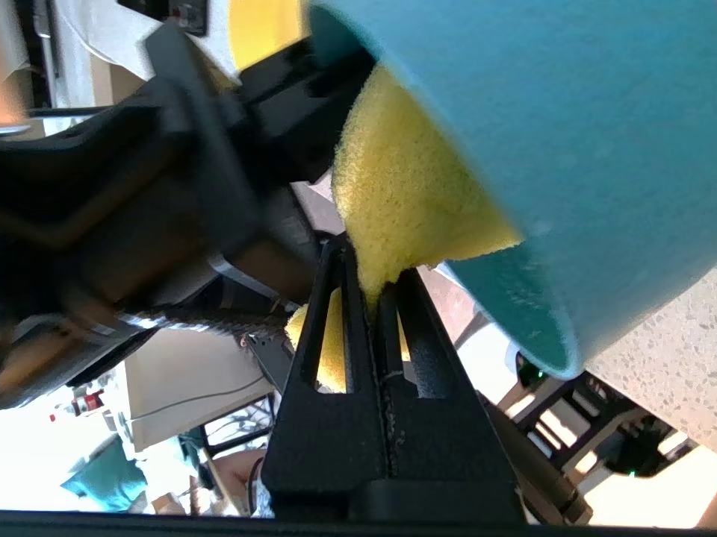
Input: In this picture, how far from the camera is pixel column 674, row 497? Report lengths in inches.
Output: Its depth is about 36.1 in.
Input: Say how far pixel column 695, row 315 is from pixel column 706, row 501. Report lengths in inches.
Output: roughly 33.0 in
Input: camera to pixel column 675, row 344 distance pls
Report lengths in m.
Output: 0.277 m, roughly.
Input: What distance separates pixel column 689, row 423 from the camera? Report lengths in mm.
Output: It's roughly 281 mm from the lens.
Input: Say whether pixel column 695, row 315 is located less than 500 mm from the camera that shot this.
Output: yep
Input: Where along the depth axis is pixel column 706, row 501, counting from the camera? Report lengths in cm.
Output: Depth: 88.0 cm.
